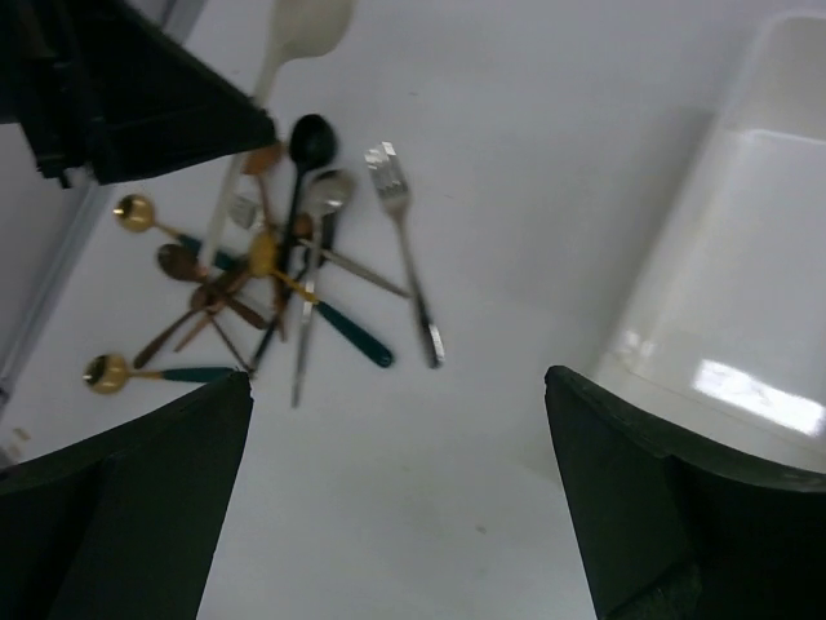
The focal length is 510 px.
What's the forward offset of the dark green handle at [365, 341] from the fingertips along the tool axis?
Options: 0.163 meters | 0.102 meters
0.163 meters

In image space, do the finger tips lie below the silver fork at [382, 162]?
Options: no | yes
yes

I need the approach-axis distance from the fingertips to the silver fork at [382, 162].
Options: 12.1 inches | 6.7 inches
12.1 inches

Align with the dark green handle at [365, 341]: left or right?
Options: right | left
left

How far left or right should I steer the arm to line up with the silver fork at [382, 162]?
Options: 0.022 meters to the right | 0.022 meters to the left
0.022 meters to the left

